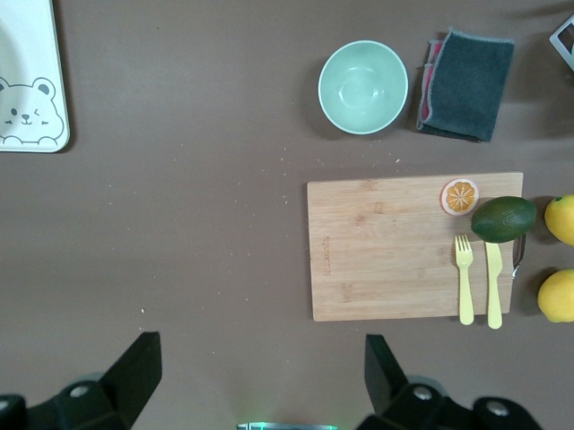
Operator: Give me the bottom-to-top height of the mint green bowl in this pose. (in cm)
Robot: 4.7 cm
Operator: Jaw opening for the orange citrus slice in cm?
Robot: 5.6 cm
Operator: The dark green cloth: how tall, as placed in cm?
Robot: 3.5 cm
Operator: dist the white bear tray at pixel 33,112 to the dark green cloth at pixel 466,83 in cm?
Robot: 65.0 cm
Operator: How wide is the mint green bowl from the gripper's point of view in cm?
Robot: 11.9 cm
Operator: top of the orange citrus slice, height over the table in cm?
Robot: 1.8 cm
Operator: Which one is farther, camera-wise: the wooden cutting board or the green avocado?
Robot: the wooden cutting board
